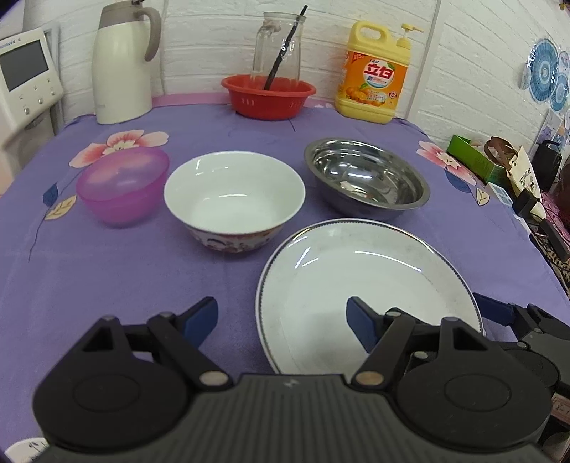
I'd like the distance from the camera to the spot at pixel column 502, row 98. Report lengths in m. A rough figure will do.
Approximately 0.66 m.

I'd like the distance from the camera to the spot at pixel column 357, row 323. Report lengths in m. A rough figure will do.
Approximately 0.13 m.

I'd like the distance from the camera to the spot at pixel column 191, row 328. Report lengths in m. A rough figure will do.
Approximately 0.10 m.

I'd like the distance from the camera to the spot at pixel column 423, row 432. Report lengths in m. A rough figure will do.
Approximately 0.04 m.

